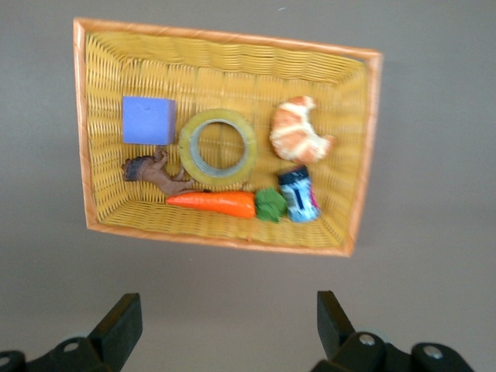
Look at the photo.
[request] Horizontally in the camera view, the space between the tape and the croissant lies on which side of the tape, right or left?
Options: right | left
[reply] right
[request] To crop the croissant out of this picture while leaving the purple cube at pixel (149, 118) in, which edge, right or left, should the crop come from?
Options: right | left
[reply] right
[request] Suppose the picture is drawn on a screen starting at its top row. Which shows up first, the carrot or the purple cube at pixel (149, 118)?
Options: the purple cube | the carrot
[reply] the purple cube
[request] The gripper is over the carrot and must go to the purple cube at pixel (149, 118). Which way across the image should it move, right or left?
Options: right | left
[reply] left
[request] Scanning the photo bottom row first and moving up, which gets encountered earlier, the carrot or the purple cube at pixel (149, 118)?
Options: the carrot | the purple cube
[reply] the carrot
